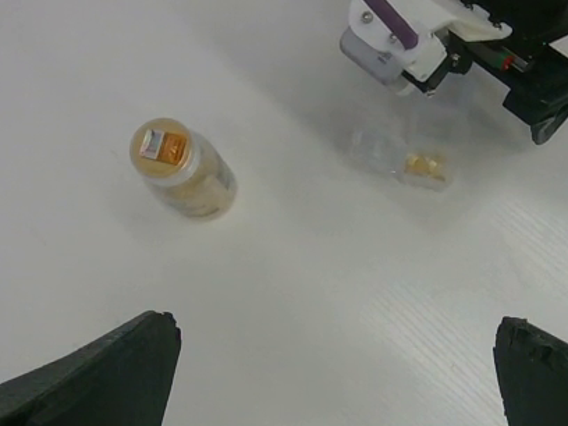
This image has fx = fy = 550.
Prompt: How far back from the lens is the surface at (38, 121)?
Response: From the lens, the surface at (38, 121) is about 46.9cm away.

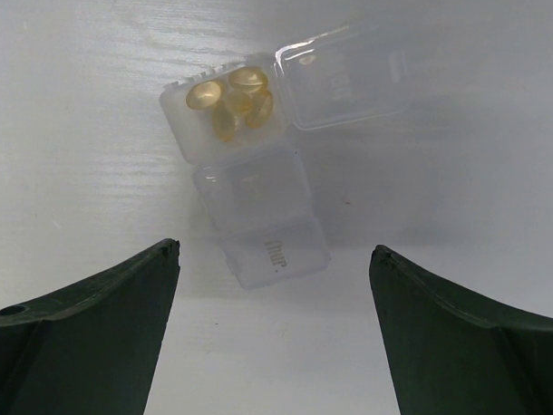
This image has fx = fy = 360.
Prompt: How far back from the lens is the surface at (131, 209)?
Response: From the lens, the surface at (131, 209) is about 16.0cm away.

